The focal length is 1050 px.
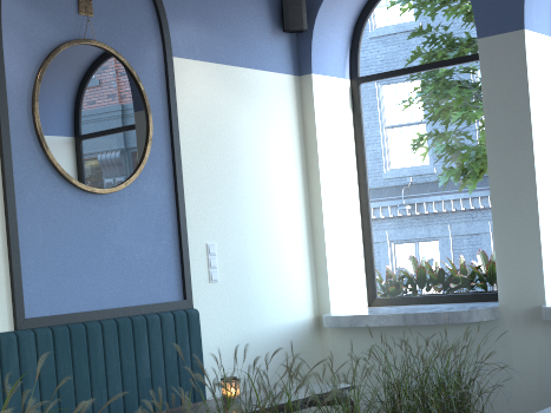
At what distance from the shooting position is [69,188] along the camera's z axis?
5697 millimetres

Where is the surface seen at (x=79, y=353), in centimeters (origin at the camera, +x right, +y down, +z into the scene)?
(-103, 78, 554)

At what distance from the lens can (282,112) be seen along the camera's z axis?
724 centimetres

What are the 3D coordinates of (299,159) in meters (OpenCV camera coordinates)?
(0.17, -0.32, 7.34)

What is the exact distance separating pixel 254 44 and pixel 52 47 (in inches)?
68.4

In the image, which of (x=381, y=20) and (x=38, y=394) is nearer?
(x=38, y=394)

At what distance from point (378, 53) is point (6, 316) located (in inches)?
139

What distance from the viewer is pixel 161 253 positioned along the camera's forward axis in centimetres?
619

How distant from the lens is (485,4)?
653 cm

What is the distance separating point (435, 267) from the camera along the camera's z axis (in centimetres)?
733

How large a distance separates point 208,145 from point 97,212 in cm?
104

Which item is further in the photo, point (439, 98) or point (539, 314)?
point (439, 98)

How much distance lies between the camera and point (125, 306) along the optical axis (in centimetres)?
593

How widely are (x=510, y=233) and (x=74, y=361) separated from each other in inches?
108

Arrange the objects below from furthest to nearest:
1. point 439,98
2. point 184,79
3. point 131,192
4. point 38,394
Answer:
point 439,98, point 184,79, point 131,192, point 38,394

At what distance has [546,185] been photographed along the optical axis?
6.45 meters

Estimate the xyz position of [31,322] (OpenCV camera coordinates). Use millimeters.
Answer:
(-1245, 595, 5377)

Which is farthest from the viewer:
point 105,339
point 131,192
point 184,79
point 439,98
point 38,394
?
point 439,98

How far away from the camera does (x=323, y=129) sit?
7.43 meters

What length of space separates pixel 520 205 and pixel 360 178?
1.59m

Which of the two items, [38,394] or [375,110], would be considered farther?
[375,110]

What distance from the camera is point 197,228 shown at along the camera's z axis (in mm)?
6458

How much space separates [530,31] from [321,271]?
2171mm
